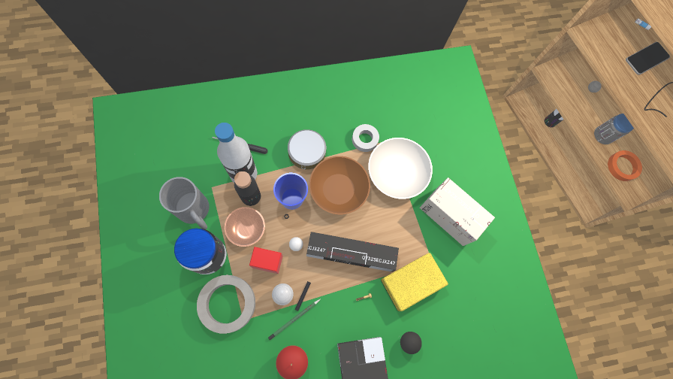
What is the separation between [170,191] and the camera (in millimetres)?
854

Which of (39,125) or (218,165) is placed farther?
(39,125)

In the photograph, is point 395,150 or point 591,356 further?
point 591,356

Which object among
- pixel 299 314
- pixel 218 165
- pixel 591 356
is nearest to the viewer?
pixel 299 314

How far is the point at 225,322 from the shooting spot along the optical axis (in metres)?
0.854

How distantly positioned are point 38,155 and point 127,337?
3.882 ft

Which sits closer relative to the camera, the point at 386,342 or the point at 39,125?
the point at 386,342

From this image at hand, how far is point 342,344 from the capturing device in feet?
2.730

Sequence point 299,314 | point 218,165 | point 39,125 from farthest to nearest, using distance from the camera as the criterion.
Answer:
point 39,125
point 218,165
point 299,314

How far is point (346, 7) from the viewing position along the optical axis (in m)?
1.008

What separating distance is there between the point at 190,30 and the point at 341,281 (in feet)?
2.170

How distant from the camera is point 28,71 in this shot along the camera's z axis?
68.67 inches

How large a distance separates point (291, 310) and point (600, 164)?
127.4 centimetres

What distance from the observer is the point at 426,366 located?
0.856 meters

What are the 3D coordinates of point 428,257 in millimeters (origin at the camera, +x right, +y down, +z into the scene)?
(190, 141, 880)

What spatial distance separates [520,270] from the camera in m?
0.923

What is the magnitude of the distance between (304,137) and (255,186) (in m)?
0.171

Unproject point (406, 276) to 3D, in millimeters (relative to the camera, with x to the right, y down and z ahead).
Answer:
(143, 177, 866)

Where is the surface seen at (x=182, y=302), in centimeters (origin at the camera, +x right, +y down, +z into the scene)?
(-31.2, 22.8, 85.9)

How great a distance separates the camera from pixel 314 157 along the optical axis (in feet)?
3.038

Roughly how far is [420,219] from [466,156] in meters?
0.192

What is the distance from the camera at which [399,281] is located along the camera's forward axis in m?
0.862

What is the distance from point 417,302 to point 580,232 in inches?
45.37
